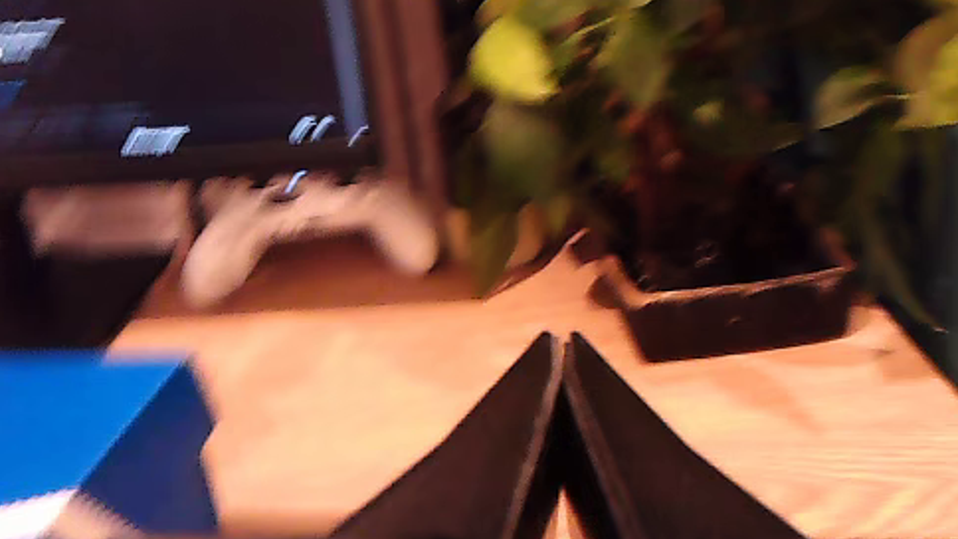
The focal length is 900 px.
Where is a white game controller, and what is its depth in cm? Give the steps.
Position in the image: (289, 209)
Endpoints: (192, 248), (427, 214)
Size in pixels = sqrt((427 - 192)**2 + (248 - 214)**2) = 237 px
True size ~ 15.0 cm
Distance from the camera = focal length * true size / size in pixels = 900 * 15.0 / 237 = 57.0 cm
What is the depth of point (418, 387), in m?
0.47
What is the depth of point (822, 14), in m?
0.41
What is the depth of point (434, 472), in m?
0.09
